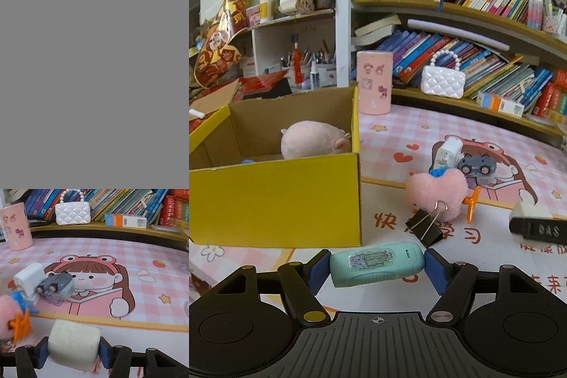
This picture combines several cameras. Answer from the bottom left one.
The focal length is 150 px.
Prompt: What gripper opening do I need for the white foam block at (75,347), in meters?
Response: I'd estimate 0.04 meters.

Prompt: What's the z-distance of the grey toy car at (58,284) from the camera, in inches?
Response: I'd estimate 9 inches.

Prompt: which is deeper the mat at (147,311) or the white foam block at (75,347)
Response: Farther: the mat

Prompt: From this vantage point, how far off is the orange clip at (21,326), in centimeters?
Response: Close to 19 centimeters.

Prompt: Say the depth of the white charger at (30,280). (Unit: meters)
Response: The white charger at (30,280) sits about 0.24 meters away.

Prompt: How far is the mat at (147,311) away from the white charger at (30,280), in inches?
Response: ~8 inches

